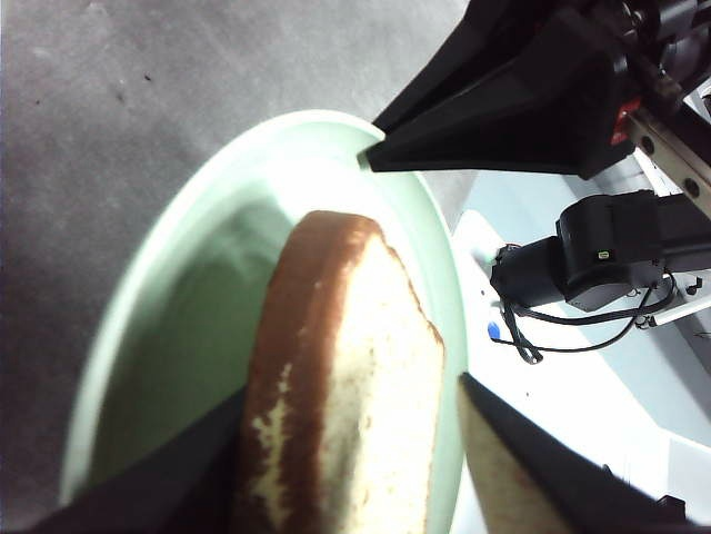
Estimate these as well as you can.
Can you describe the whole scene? A piece of bread with a brown crust is held close to the camera, over a pale green dish on a dark grey surface. A black gripper with pointed fingers reaches in from the upper right, and there is black equipment with cables below it. The background on the right is mostly white and pale grey.
Point <561, 226> vs point <2, 158>, which is nearer the lens? point <2, 158>
The plate seen at <210, 299> is further than the bread seen at <344, 377> by how much? 0.042 meters
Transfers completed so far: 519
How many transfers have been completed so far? So far, 519 transfers have been completed.
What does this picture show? A close-up wrist-camera view shows a piece of bread over a pale green plate, with another black robot gripper nearby.
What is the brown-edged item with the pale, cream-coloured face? It looks like a piece of bread.
